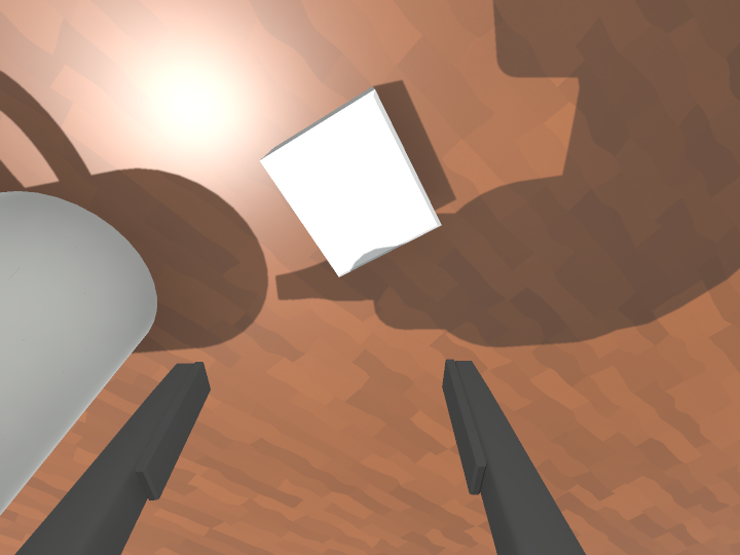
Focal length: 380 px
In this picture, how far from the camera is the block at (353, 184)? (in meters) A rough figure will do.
Maybe 0.10 m.
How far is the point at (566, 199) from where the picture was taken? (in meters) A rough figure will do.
Estimated at 0.13 m.
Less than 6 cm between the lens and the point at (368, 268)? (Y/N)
N
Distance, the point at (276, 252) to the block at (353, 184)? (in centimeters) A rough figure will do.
My estimate is 5 cm.
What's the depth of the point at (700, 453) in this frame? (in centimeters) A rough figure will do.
It's 19 cm away.
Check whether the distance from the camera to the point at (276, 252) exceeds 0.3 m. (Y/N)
N
